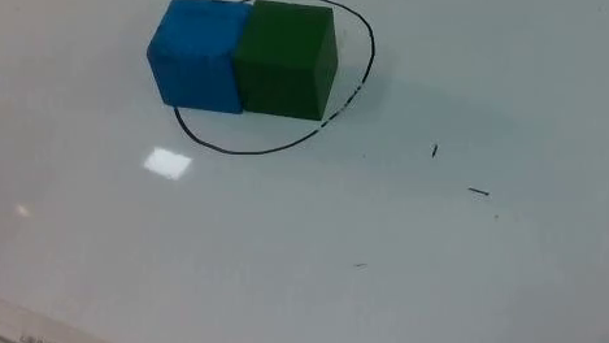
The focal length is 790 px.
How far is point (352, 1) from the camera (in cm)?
54.4
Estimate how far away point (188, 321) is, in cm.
38.9
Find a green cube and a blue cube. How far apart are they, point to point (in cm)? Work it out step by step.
Green cube: at (286, 63), depth ≈ 44.0 cm
Blue cube: at (199, 31), depth ≈ 45.4 cm
Offset across the image ≈ 5.5 cm
Depth offset = 45.4 − 44.0 = 1.4 cm
Distance = √(offset across the image² + depth offset²) = √(5.5² + 1.4²) = 5.7 cm
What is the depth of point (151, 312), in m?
0.393
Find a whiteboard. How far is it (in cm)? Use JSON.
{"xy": [546, 79], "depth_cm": 49.4}
